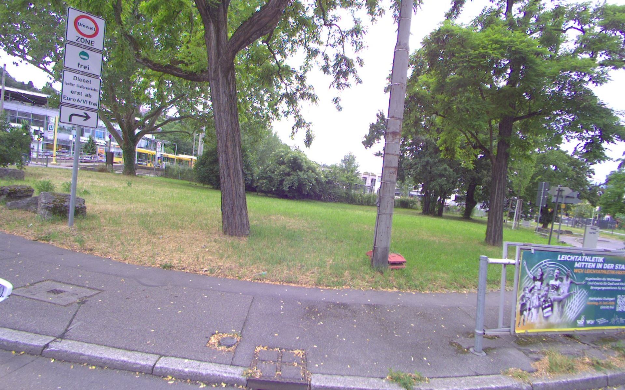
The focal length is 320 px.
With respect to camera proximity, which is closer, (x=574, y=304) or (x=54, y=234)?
(x=574, y=304)

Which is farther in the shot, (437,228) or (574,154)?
(574,154)

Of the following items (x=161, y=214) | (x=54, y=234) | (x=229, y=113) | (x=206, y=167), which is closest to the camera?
(x=54, y=234)

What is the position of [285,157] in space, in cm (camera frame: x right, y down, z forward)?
(-215, -348, 2479)

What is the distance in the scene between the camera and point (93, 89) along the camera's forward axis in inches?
242

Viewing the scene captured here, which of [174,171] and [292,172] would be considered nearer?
[292,172]

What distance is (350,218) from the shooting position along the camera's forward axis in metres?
14.1

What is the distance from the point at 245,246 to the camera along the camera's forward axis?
21.2 ft

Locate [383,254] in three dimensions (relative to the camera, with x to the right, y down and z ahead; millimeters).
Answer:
(1204, 845, 5578)

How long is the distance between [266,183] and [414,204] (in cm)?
2203

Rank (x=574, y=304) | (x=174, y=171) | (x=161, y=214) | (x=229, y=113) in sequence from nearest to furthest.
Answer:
1. (x=574, y=304)
2. (x=229, y=113)
3. (x=161, y=214)
4. (x=174, y=171)

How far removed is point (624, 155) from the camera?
46.1m

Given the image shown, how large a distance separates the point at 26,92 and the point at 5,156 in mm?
73783

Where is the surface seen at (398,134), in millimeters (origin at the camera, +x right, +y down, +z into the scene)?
(1449, -1143, 5522)

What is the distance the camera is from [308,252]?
6.59 m

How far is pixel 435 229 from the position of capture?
555 inches

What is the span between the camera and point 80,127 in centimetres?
607

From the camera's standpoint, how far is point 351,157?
70.8 m

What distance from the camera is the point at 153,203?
426 inches

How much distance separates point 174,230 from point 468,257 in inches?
267

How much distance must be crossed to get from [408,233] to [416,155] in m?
13.5

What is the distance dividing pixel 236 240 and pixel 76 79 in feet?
13.6

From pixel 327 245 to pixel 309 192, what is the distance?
59.8ft
